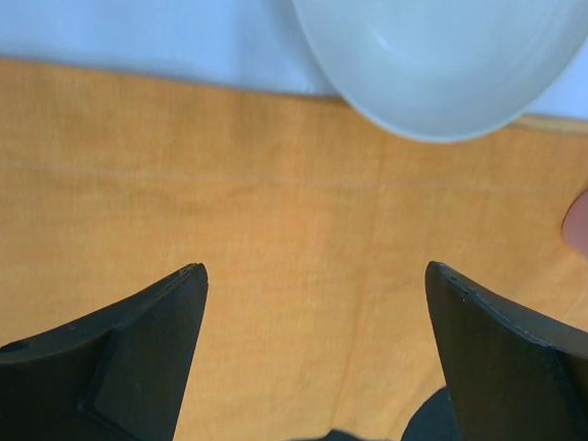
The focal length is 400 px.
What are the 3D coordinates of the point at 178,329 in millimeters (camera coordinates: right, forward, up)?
(-35, 121, -33)

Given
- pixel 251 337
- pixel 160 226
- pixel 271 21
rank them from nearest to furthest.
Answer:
1. pixel 271 21
2. pixel 160 226
3. pixel 251 337

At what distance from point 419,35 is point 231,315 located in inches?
8.04

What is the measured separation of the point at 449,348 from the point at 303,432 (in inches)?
9.92

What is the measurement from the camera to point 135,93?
0.638 feet

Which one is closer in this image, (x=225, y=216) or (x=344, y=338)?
(x=225, y=216)

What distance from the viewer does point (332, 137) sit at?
0.761 ft

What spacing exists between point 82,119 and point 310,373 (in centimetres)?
22.8

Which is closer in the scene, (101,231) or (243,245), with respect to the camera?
(101,231)

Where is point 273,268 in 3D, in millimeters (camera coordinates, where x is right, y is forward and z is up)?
(-13, 255, -31)

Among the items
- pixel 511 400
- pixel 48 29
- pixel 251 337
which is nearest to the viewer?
pixel 511 400

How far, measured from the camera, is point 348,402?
0.329 meters

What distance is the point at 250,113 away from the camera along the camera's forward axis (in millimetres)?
213

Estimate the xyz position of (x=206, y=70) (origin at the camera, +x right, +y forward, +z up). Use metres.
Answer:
(-0.044, 0.200, 0.075)

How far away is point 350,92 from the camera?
0.206 meters

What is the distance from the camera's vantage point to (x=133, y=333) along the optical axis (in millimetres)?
93

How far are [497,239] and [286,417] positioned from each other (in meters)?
0.217

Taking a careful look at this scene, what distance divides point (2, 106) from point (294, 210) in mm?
150

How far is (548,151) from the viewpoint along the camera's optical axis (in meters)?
0.284

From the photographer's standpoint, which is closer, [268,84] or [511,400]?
[511,400]

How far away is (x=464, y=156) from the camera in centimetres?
26.4

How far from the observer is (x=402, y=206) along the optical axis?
0.266 m

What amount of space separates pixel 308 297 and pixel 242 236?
0.066 meters
